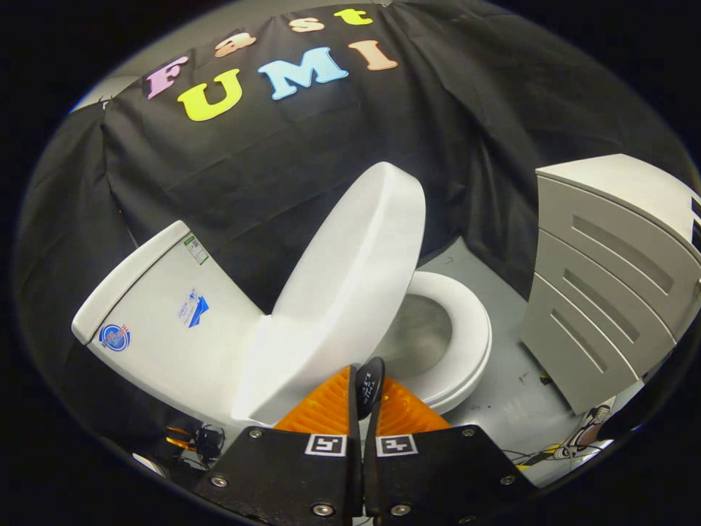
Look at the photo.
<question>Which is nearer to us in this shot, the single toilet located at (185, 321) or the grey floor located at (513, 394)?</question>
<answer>the single toilet</answer>
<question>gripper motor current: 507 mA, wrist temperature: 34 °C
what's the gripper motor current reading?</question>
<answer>the gripper motor current is 507 mA.</answer>
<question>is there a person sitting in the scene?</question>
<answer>no, there's nobody sitting there.</answer>
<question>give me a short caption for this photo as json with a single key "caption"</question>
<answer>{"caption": "a robot gripper facing a white toilet in front of a black curtain"}</answer>
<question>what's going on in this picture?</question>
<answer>a gripper with orange and black fingers is in front of a white toilet, with a white drawer unit to the right and colorful letters on a black cloth behind.</answer>
